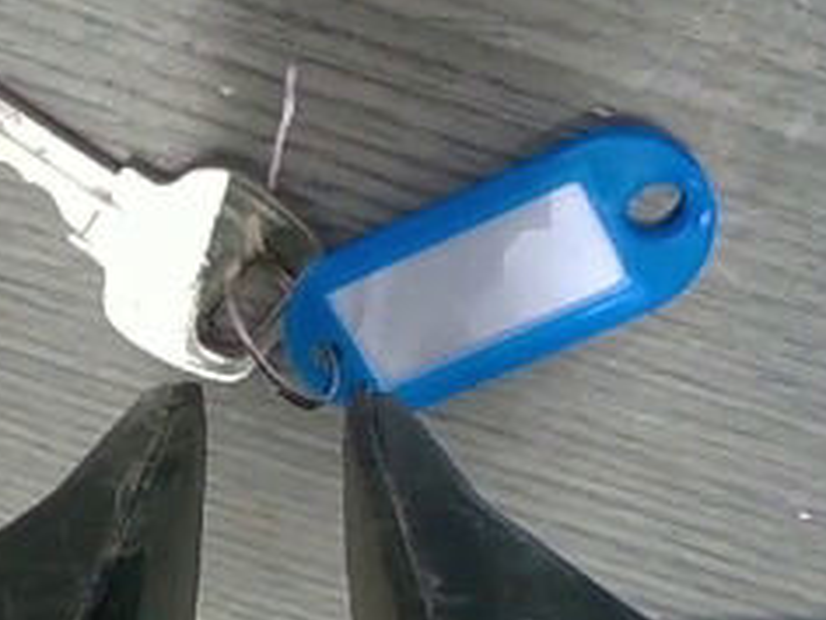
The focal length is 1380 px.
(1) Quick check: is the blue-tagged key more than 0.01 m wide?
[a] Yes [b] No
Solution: [a] Yes
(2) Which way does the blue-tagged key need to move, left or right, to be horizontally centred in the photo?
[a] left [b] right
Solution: [a] left
